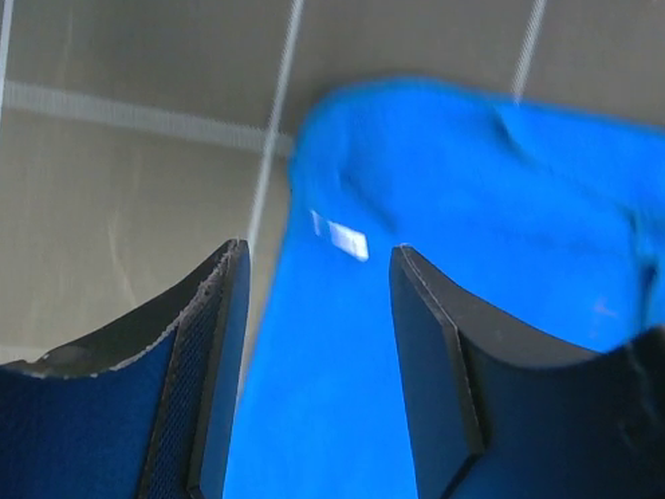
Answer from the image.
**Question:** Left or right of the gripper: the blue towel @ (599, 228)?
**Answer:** Right.

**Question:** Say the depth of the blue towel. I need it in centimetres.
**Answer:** 24.4 centimeters.

